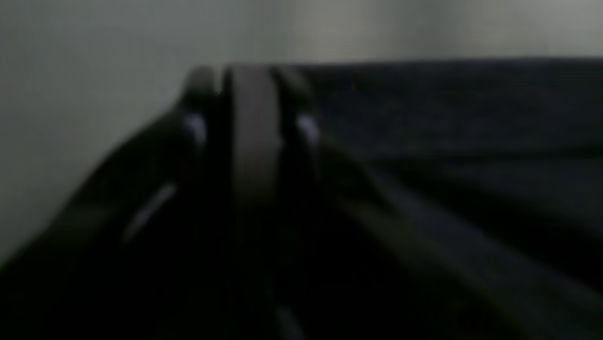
depth reading for the spot at x=7, y=235 (cm): 15
the spot at x=109, y=44 z-depth (cm): 16
the spot at x=126, y=113 / the spot at x=7, y=235 distance (cm): 5
range to the spot at x=132, y=114 (cm): 16
range to the spot at x=99, y=83 (cm): 16
distance from camera to the spot at x=169, y=59 (cm): 17
